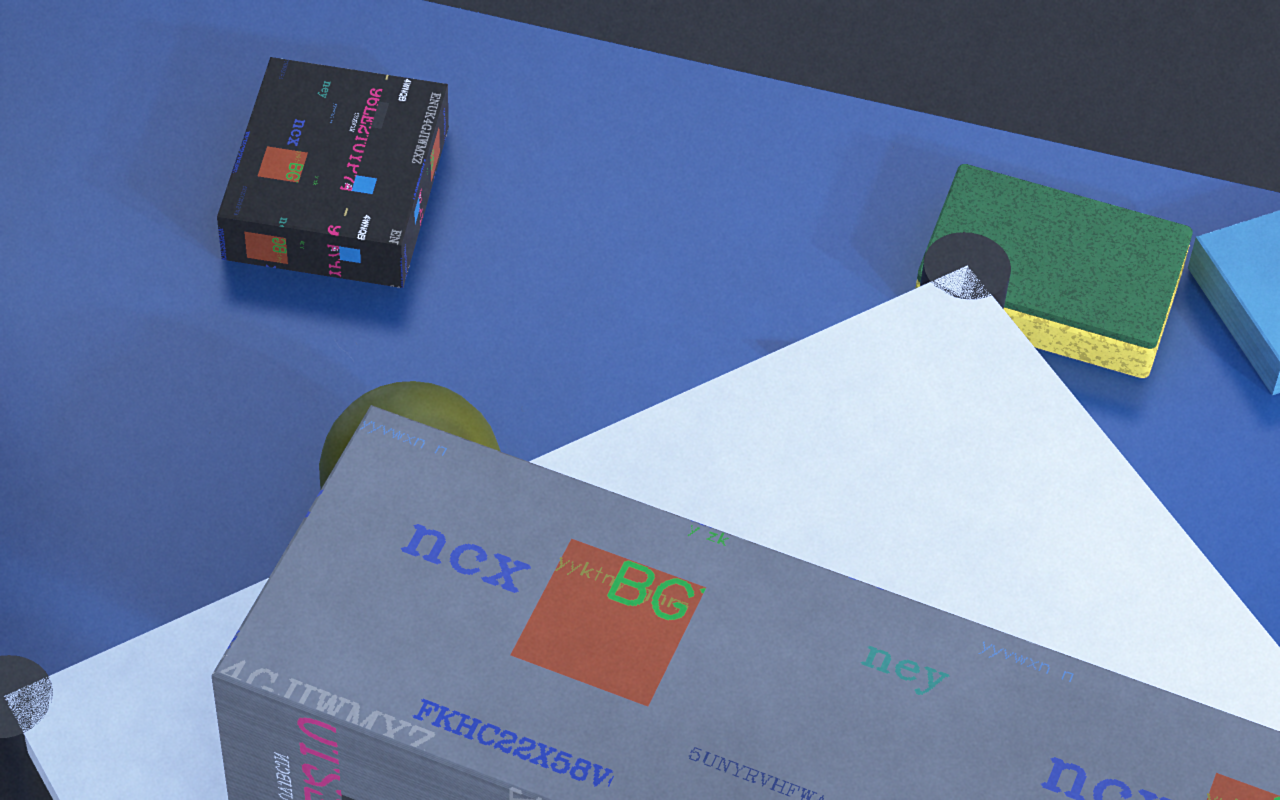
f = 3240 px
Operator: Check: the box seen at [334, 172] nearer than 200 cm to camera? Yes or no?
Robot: yes
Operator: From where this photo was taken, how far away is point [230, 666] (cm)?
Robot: 60.4 cm
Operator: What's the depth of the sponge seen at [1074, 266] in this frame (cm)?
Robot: 125.5 cm
